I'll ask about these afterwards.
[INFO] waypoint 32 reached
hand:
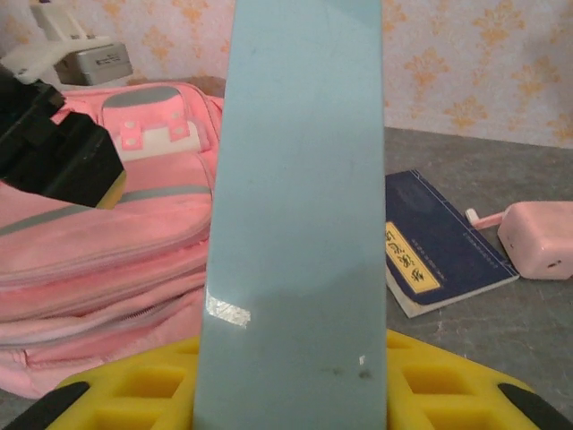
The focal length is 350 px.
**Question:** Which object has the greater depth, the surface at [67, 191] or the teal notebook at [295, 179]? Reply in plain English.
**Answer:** In this photo, of the surface at [67, 191] and the teal notebook at [295, 179], the more distant one is the surface at [67, 191].

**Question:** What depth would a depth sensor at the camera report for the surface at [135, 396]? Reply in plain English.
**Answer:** The estimated depth of the surface at [135, 396] from the camera is 2.7 in.

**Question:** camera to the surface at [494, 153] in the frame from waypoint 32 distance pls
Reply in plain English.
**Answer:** Along the camera's viewing axis, the surface at [494, 153] in the frame from waypoint 32 is 20.1 in out.

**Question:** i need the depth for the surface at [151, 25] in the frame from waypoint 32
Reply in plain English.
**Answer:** The range from the camera to the surface at [151, 25] in the frame from waypoint 32 is 22.0 in.

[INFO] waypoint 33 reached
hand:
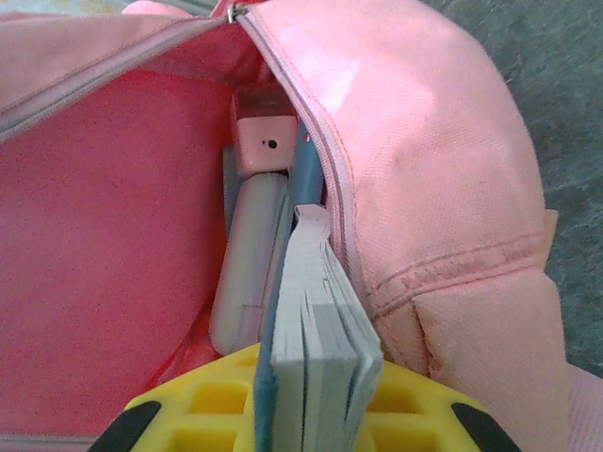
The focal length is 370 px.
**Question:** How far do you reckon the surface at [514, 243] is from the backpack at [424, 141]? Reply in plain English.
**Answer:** Going straight from the surface at [514, 243] to the backpack at [424, 141] covers 1.4 in.

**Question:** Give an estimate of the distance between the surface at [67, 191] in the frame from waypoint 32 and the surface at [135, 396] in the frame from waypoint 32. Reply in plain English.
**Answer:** Measured point to point, the surface at [67, 191] in the frame from waypoint 32 and the surface at [135, 396] in the frame from waypoint 32 are 7.9 in apart.

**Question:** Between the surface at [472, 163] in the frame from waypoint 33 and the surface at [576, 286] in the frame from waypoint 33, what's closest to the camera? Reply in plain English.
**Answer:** Between the surface at [472, 163] in the frame from waypoint 33 and the surface at [576, 286] in the frame from waypoint 33, the lens is nearest to the surface at [472, 163] in the frame from waypoint 33.

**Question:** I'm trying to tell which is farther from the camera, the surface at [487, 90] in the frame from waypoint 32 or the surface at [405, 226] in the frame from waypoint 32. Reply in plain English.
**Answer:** Of the surface at [487, 90] in the frame from waypoint 32 and the surface at [405, 226] in the frame from waypoint 32, the one farther from the camera is the surface at [487, 90] in the frame from waypoint 32.

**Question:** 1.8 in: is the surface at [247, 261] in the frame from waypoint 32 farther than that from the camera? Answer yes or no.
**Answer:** yes

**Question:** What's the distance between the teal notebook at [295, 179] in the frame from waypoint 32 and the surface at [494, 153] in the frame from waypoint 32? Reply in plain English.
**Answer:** The estimated distance from the surface at [494, 153] in the frame from waypoint 32 to the teal notebook at [295, 179] in the frame from waypoint 32 is 21.3 in.

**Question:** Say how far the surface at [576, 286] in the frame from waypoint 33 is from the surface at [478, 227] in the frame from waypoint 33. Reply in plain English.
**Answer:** The 3D distance between the surface at [576, 286] in the frame from waypoint 33 and the surface at [478, 227] in the frame from waypoint 33 comes to 4.5 in.

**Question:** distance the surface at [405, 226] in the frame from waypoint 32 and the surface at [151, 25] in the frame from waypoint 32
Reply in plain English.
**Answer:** The 3D distance between the surface at [405, 226] in the frame from waypoint 32 and the surface at [151, 25] in the frame from waypoint 32 comes to 19.7 in.

